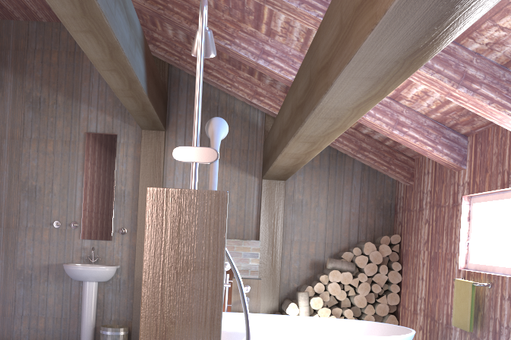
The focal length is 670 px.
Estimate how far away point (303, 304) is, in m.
7.075
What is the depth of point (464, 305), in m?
4.933
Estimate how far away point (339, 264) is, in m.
7.135
